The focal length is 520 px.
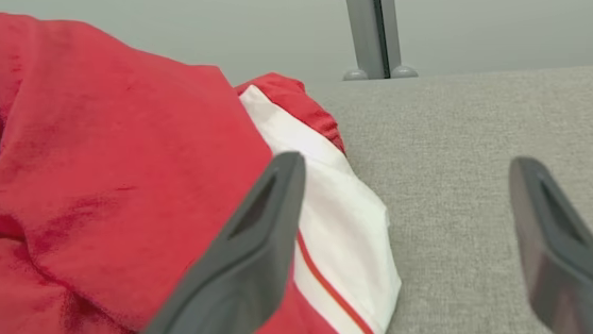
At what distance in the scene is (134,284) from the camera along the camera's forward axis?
0.696 feet

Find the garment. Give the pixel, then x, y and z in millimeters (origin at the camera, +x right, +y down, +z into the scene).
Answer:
(55, 179), at (-93, 4, 230)

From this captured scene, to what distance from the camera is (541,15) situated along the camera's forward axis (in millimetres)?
610

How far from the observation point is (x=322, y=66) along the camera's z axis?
2.446 feet

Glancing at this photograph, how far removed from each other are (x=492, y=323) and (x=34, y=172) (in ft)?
0.631

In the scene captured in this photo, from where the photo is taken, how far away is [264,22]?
73.1 cm

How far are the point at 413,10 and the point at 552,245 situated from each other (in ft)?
2.075

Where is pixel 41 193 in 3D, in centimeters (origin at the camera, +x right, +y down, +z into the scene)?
(-9.6, 0.9, 22.6)

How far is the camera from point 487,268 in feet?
0.737

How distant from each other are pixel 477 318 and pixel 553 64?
21.57 inches

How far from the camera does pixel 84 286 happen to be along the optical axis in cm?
21.3

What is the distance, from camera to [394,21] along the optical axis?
26.65 inches

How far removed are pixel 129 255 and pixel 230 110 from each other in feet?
0.247

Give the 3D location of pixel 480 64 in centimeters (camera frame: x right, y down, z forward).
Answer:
(24.9, -14.1, 67.2)

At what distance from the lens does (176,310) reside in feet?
0.251

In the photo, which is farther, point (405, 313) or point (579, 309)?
point (405, 313)

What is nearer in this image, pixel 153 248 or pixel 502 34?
pixel 153 248

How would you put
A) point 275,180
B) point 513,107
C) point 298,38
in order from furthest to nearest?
point 298,38 → point 513,107 → point 275,180
